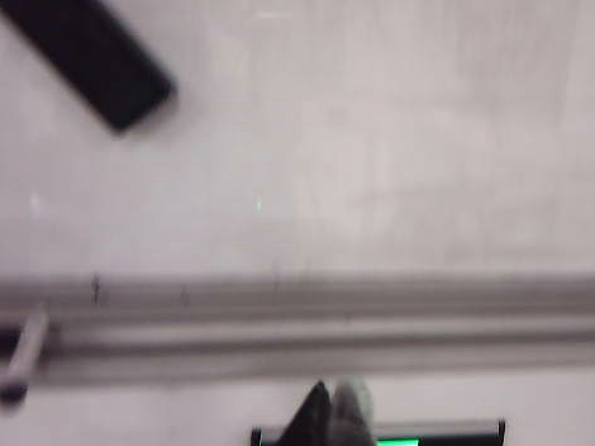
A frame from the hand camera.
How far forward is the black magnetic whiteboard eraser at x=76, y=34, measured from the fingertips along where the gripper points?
Approximately 0.298 m.
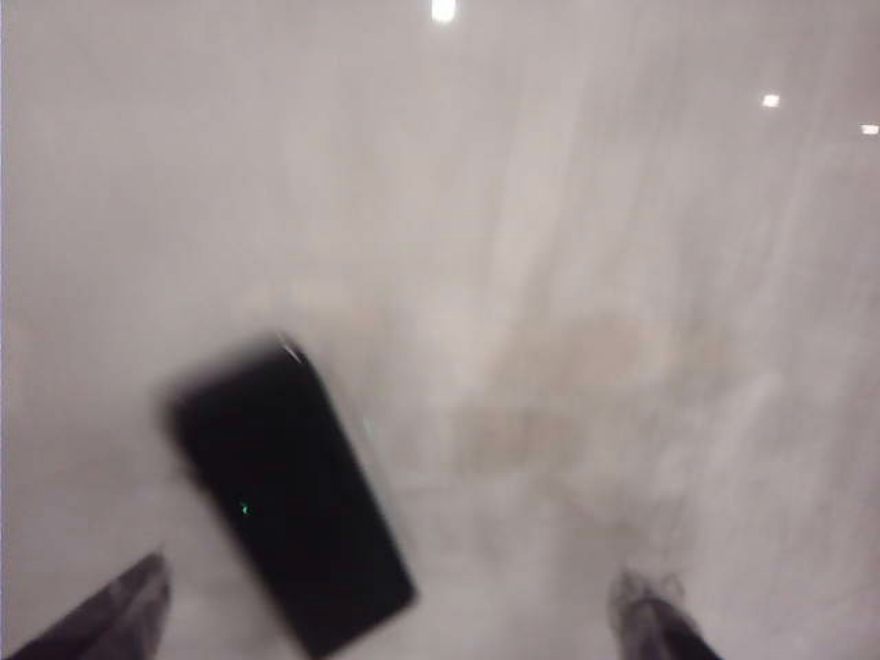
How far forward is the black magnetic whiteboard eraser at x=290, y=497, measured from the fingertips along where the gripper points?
Approximately 0.122 m.
